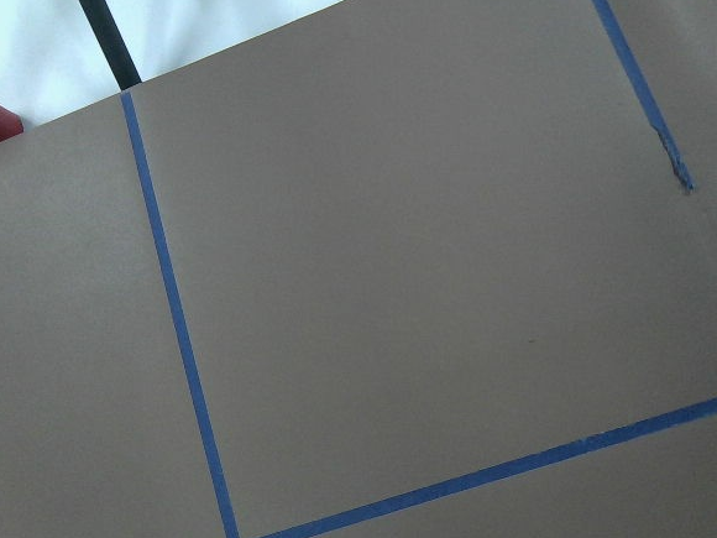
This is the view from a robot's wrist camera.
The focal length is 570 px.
The depth of the spot at (398,437) is forty-three centimetres.
Looking at the spot at (310,113) and the spot at (140,81), the camera sits closer to the spot at (310,113).
The photo places the spot at (613,381) at a depth of forty centimetres.
The camera is separated from the spot at (78,348) by forty-nine centimetres.
The z-distance from the camera to the spot at (507,56) is forty-six centimetres.
The distance between the lens and the spot at (324,516) is forty-three centimetres.
